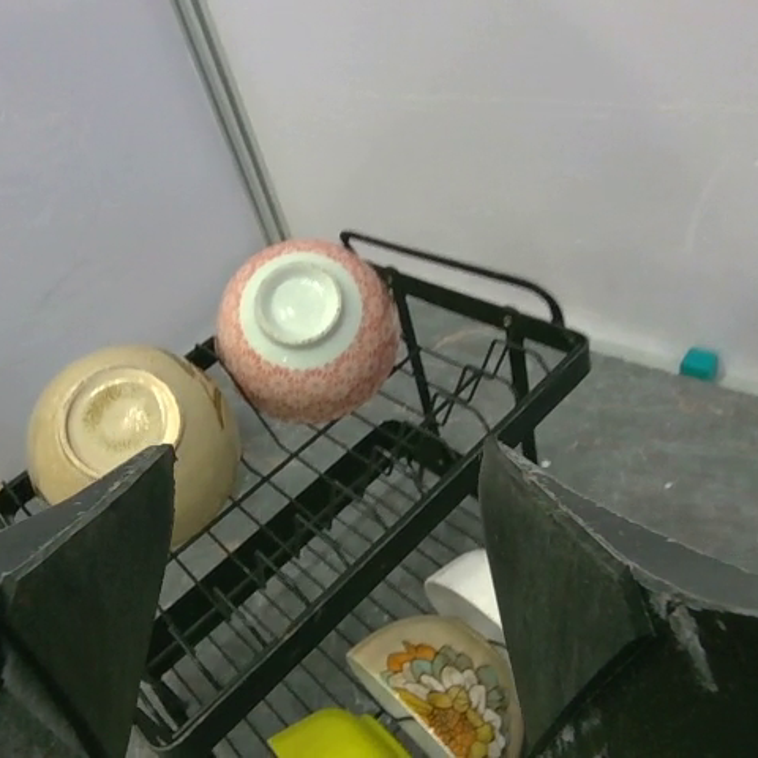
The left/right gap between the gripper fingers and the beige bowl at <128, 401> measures 9.9 cm to the left.
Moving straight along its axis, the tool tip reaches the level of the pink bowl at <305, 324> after 17.9 cm.
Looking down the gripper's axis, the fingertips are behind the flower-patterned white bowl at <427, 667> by 3.1 cm.
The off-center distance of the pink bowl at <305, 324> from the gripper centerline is 1.3 cm to the left.
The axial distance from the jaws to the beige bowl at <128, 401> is 12.4 cm.
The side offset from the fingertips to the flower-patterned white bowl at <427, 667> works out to 5.3 cm to the right.
